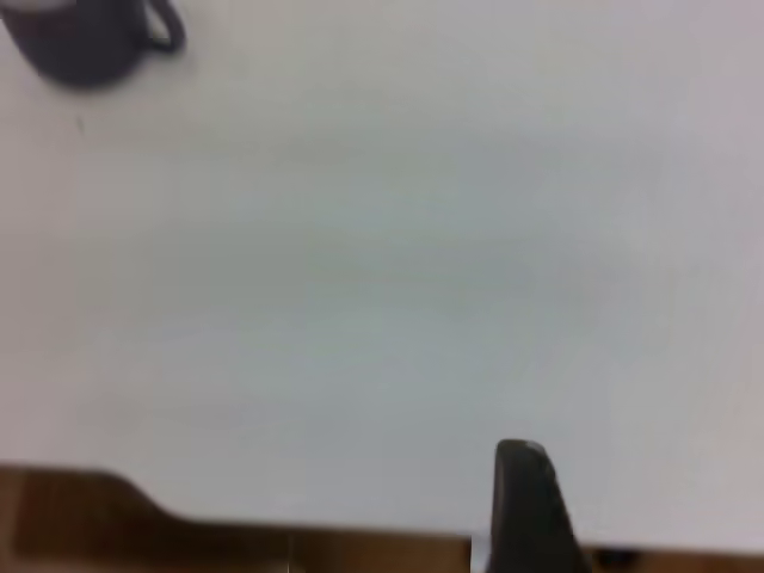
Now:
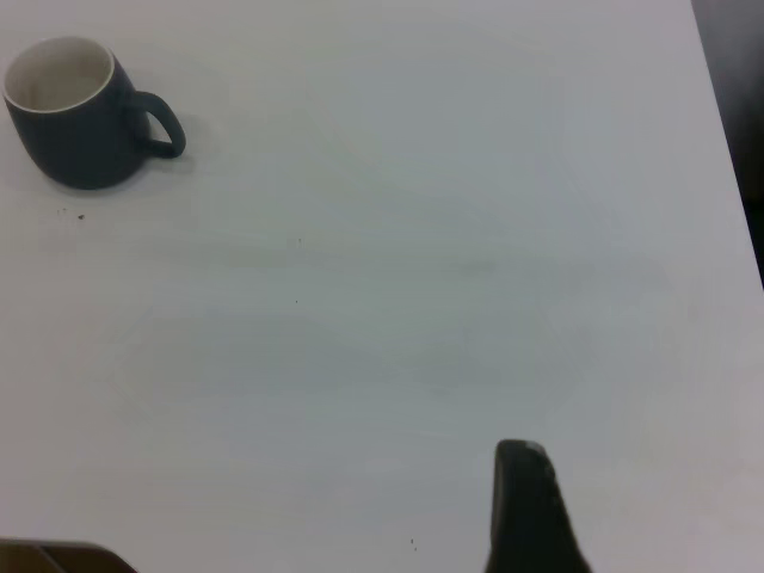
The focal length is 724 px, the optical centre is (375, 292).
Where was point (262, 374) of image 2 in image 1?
[275, 288]
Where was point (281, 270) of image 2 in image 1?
[292, 177]
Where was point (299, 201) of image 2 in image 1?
[309, 100]
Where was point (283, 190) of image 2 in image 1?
[292, 88]
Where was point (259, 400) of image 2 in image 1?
[273, 316]
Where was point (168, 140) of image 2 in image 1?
[167, 32]
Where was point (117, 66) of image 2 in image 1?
out of view
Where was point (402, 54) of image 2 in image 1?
out of view
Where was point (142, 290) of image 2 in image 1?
[148, 200]
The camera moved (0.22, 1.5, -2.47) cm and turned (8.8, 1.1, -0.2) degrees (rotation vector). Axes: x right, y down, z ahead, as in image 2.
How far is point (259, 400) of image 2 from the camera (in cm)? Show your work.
Match in image 1: (273, 316)
Lens distortion: small
Without the rotation = (273, 316) rotated by (-8.8, -1.1, 0.2) degrees = (257, 429)
Parallax in y = 429 − 400 = 29 px
Pixels from centre = 429 − 292 = 137 px
Depth = (focal length × move down − pixels from centre × move ahead) / parallax = (724 × 1.5 − 137 × (-2.47)) / 29 = (1086 − (-338.39)) / 29 = 1424.39 / 29 = 49.1 cm
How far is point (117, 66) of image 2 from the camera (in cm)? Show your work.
Match in image 1: out of view, so can't triangulate
Estimated depth ≈ 53.5 cm
